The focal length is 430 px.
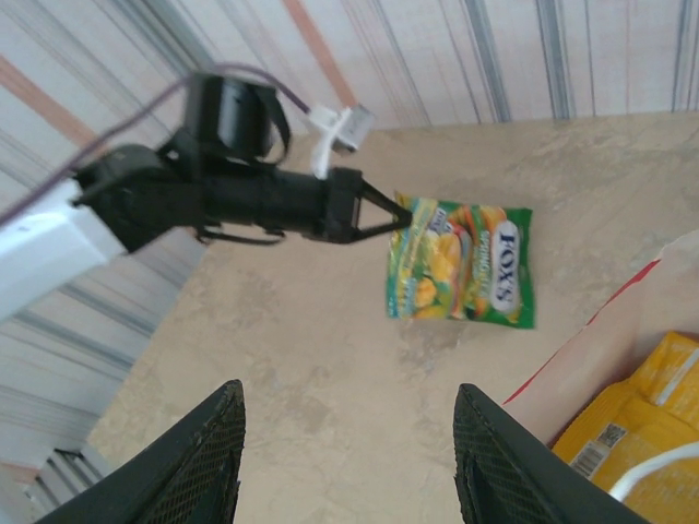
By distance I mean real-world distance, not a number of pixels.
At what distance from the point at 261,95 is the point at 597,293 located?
394mm

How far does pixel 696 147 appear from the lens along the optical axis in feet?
1.613

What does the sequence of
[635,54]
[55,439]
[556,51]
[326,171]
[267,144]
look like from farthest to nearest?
[55,439] → [556,51] → [635,54] → [326,171] → [267,144]

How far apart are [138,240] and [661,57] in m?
0.585

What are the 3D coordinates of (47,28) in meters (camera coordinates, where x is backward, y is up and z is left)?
(-0.669, 0.361, 0.469)

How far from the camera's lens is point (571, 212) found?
524 mm

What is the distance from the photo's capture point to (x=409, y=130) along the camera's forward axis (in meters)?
0.763

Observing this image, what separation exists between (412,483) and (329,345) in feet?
0.683

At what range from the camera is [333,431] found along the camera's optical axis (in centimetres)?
51.9

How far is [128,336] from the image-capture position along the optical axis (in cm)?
83.6

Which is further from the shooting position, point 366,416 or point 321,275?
point 321,275

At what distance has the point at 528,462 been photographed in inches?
2.54

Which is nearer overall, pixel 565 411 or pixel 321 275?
pixel 565 411

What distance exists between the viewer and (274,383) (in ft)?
1.975

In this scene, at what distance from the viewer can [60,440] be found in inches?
30.14

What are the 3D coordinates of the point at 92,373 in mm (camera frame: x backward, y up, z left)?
(-793, -213, 473)

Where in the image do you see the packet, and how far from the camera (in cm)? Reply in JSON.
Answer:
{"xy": [464, 273], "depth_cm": 45.3}

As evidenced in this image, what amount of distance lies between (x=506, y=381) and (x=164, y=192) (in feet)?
1.245
